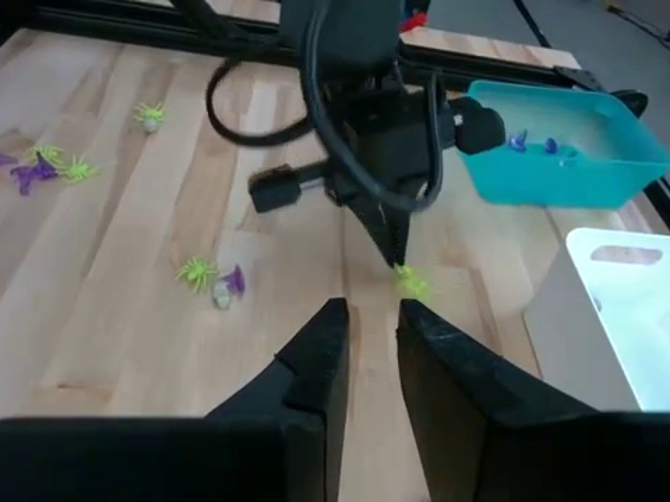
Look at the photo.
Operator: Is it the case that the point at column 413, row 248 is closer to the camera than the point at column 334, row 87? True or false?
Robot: False.
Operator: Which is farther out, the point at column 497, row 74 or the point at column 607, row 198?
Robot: point at column 497, row 74
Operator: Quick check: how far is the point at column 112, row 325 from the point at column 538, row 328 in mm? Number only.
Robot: 302
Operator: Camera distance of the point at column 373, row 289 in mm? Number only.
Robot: 356
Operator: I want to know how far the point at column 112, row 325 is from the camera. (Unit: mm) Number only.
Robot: 301
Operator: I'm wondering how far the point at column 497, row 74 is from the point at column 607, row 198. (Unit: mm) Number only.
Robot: 252
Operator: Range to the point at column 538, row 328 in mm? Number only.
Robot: 337
